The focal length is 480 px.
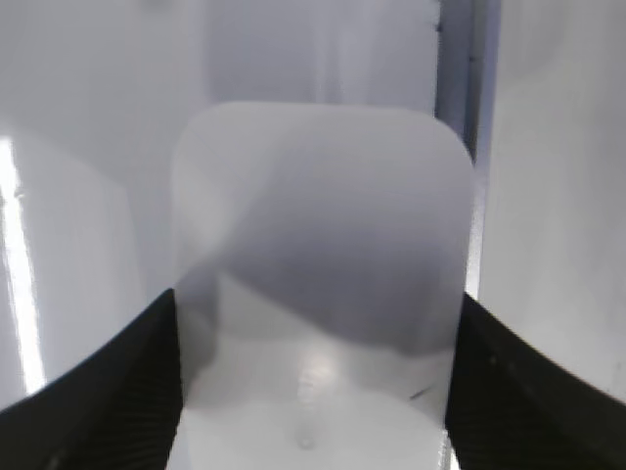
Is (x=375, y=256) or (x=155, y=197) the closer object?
(x=375, y=256)

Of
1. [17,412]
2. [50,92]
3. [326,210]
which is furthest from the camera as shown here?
[50,92]

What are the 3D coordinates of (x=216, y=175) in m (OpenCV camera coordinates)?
(-0.020, -0.008, 0.097)

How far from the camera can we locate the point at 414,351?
0.104 metres

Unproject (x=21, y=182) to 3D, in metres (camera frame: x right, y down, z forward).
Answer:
(-0.100, -0.012, 0.165)

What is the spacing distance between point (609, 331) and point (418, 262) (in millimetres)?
127

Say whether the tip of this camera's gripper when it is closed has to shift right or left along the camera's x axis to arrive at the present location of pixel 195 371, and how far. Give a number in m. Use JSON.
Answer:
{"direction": "left", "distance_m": 0.027}

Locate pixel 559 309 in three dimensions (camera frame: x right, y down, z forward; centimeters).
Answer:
(9.1, 3.4, 18.0)

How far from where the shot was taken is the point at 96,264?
6.77 inches

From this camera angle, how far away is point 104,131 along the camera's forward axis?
0.525 feet

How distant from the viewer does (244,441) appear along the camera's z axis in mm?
118

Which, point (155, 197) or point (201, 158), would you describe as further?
point (155, 197)

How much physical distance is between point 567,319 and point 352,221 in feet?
0.414

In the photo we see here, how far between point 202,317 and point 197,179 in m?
0.031

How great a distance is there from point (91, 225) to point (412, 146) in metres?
0.124

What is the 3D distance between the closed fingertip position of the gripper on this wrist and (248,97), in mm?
76

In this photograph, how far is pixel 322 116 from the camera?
9.2 centimetres

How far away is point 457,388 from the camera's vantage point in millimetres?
101

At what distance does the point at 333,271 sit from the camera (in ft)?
0.329

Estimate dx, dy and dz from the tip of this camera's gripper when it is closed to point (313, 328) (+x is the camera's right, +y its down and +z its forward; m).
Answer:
(0.001, -0.001, -0.016)

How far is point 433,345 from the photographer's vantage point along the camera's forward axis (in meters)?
0.103

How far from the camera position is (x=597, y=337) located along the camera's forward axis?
18.2 centimetres

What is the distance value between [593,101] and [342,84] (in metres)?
0.084

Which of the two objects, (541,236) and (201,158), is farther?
(541,236)

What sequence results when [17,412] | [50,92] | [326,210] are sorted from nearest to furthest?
[17,412] → [326,210] → [50,92]

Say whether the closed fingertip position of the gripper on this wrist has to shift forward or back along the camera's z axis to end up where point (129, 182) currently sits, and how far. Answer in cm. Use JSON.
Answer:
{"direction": "forward", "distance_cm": 4.3}

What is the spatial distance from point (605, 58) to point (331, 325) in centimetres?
13.0
